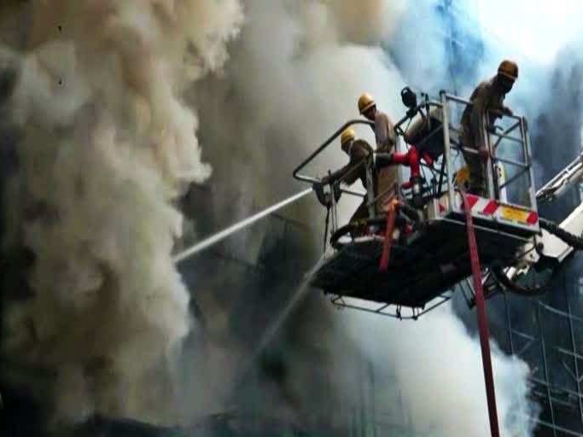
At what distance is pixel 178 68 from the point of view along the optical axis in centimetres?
750

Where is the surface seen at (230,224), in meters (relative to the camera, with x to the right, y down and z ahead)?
(-0.50, 0.05, 8.26)

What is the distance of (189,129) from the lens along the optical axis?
7442 millimetres

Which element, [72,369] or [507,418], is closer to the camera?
[72,369]

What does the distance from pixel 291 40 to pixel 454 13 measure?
2.94 m

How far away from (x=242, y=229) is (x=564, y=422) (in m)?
5.12

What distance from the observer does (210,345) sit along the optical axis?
7.79 meters

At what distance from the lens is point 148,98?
7.18 m

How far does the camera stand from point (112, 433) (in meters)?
6.67

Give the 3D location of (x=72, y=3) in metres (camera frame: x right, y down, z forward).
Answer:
(-1.53, -1.50, 6.97)

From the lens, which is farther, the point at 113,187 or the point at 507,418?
the point at 507,418

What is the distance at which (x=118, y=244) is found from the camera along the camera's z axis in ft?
22.2

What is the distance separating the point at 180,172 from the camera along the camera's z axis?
24.2 ft

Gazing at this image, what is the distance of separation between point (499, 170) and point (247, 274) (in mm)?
2256

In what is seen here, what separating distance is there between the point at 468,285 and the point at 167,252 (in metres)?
3.12

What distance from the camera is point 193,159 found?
749 centimetres

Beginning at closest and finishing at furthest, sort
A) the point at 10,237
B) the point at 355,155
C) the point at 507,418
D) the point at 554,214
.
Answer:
the point at 10,237 → the point at 355,155 → the point at 507,418 → the point at 554,214

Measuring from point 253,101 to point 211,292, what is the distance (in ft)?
5.76

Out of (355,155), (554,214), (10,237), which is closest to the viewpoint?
(10,237)

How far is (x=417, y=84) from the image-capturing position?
10.4 meters

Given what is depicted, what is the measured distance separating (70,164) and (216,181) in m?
1.73

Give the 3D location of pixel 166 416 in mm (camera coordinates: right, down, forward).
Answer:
(-895, 1425, 7154)
